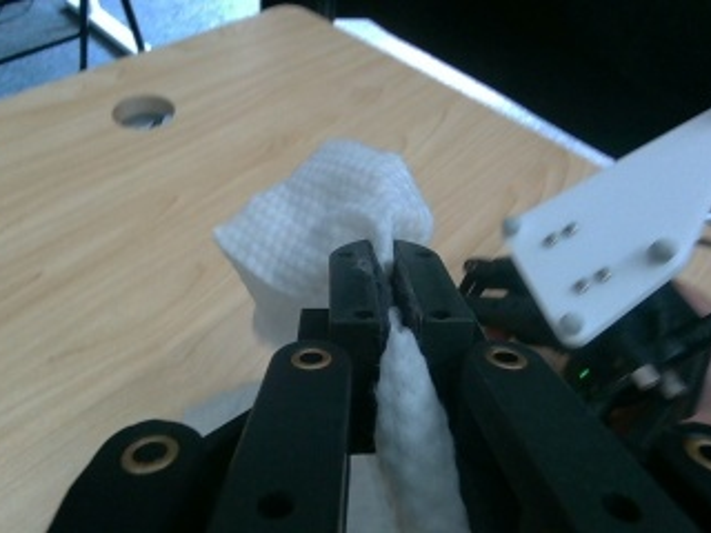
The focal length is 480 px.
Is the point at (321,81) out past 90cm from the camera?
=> no
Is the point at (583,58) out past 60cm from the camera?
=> yes
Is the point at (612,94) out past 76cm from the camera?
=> yes
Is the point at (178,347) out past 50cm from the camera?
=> no
